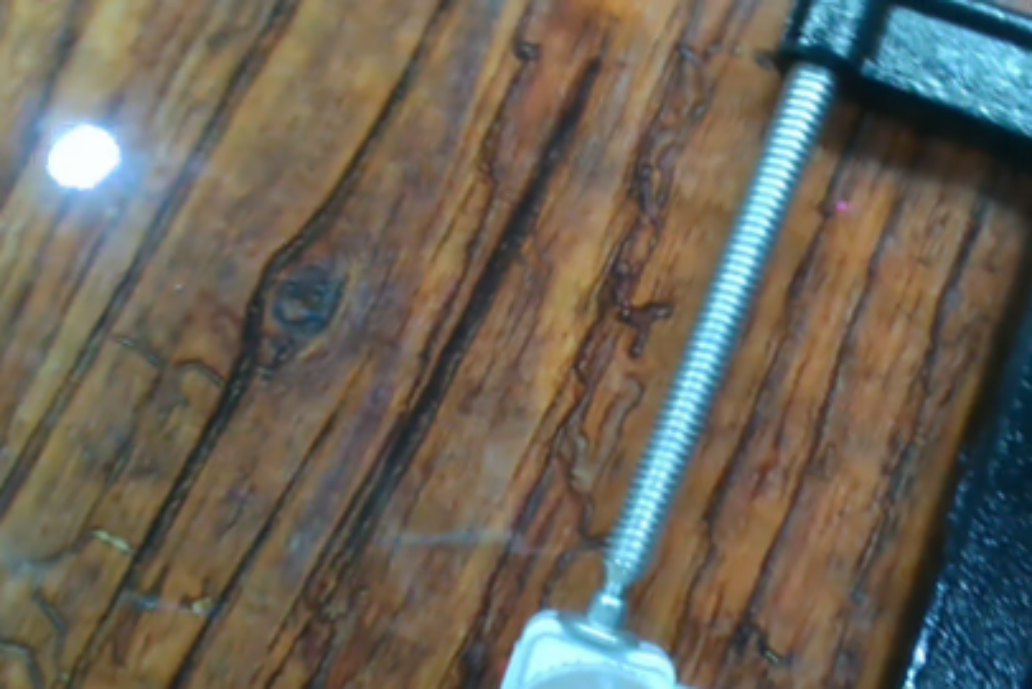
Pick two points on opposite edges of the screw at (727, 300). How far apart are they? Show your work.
Actual size ≈ 16.9 cm
Edge pixels: (604, 618), (818, 68)
Size in the image = √((818 − 604)² + (618 − 68)²) = 590 px
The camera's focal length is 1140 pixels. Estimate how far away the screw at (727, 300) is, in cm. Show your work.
Depth = focal length × actual size / size in the image = 1140 × 16.9 / 590 = 32.7 cm
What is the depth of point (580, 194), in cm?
35.2
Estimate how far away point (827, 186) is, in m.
0.352
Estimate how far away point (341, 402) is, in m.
0.347
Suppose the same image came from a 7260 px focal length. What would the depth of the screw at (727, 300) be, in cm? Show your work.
Depth = focal length × actual size / size in the image = 7260 × 16.9 / 590 = 208.0 cm
